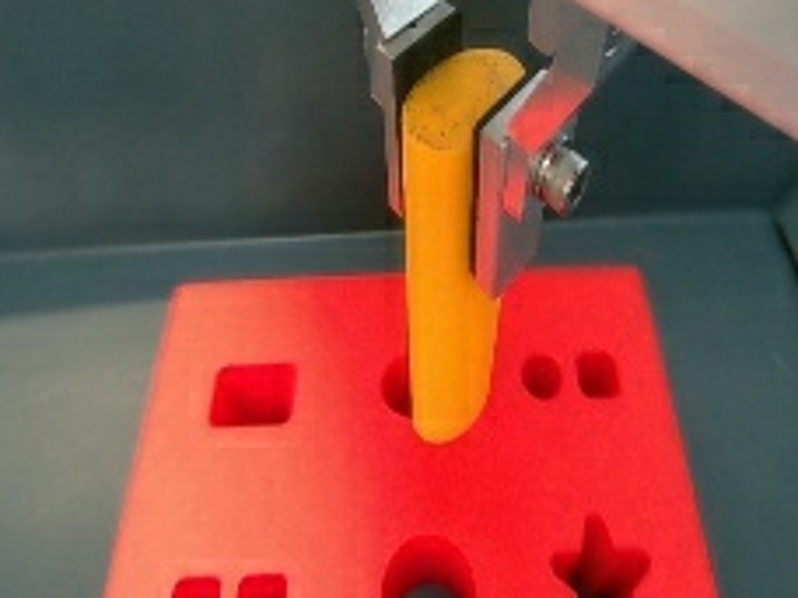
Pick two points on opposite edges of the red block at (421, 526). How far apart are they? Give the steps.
Physical size ≈ 22.6 cm
Edge pixels: (124, 526), (698, 526)
Size in the image = 698 − 124 = 574 px
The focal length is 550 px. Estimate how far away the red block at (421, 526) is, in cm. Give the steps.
Depth = focal length × physical size / size in the image = 550 × 22.6 / 574 = 21.7 cm
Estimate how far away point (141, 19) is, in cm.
27.7
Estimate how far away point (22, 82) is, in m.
0.288
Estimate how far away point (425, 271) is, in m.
0.143
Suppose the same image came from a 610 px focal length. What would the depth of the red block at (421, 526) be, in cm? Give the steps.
Depth = focal length × physical size / size in the image = 610 × 22.6 / 574 = 24.0 cm
